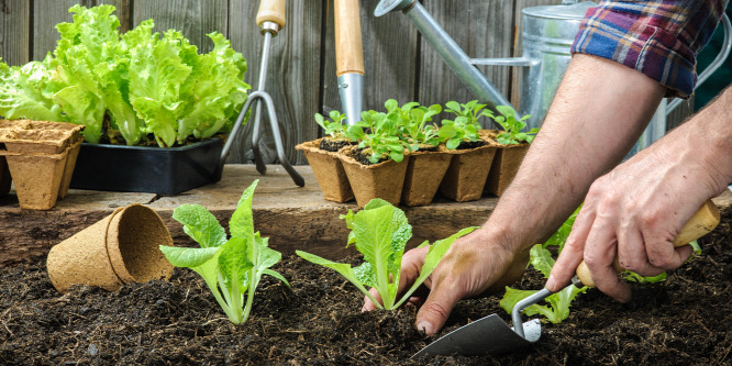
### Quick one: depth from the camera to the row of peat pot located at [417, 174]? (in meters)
Roughly 1.129 meters

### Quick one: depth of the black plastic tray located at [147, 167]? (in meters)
Roughly 1.141 meters

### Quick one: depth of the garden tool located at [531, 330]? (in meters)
Roughly 0.854 meters

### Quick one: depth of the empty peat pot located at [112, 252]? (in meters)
Roughly 0.957 meters

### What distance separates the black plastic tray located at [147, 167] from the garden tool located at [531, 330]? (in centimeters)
Roughly 50.5 centimeters

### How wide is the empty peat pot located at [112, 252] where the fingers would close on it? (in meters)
Roughly 0.067 meters

